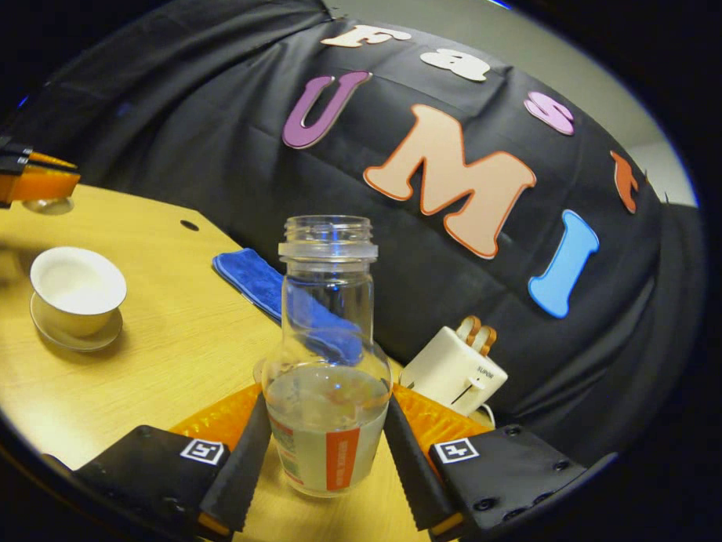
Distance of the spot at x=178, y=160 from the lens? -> 26.6 in.
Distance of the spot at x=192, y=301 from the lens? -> 12.4 in.
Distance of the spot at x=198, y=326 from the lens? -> 10.9 in.
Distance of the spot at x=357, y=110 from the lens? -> 22.5 in.
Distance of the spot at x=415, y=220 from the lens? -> 21.8 in.
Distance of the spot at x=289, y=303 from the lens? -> 3.8 in.
